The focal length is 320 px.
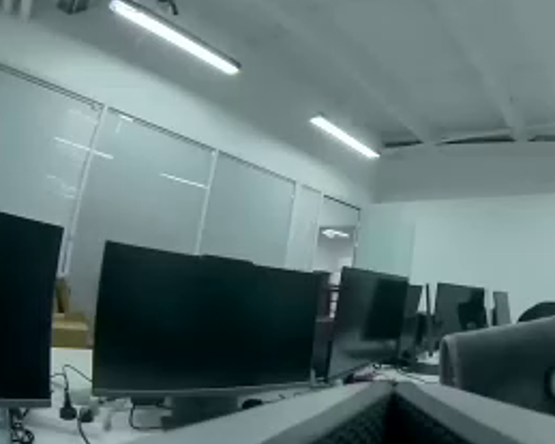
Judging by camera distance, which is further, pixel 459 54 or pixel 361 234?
pixel 361 234

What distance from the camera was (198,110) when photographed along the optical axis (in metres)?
3.476

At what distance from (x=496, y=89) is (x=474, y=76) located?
0.996 ft

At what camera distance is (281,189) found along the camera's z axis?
4239mm

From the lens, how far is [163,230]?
3.293 m

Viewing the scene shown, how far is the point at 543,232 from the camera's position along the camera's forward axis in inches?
119.60

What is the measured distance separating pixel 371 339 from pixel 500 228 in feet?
11.267

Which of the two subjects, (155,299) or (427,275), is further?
(427,275)

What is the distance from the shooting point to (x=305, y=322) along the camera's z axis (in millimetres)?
881

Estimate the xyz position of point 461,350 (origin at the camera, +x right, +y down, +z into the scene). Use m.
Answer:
(0.126, 0.094, 0.194)

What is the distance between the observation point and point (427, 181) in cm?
453.9

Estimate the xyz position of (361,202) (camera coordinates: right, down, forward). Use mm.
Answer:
(1346, -323, 5172)

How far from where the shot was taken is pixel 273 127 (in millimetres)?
4090

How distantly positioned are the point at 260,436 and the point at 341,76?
4222 mm

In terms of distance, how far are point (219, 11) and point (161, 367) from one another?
3.505 m

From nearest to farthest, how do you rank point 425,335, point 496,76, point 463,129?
point 425,335 < point 496,76 < point 463,129

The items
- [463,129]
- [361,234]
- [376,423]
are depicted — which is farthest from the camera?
[361,234]

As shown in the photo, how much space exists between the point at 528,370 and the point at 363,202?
17.006 ft

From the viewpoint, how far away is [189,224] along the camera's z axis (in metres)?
3.462

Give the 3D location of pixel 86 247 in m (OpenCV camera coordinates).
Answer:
(-1.677, 0.215, 2.839)

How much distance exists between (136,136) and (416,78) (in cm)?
307.0

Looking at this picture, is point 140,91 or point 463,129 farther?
point 463,129

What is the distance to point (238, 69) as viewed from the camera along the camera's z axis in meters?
2.854
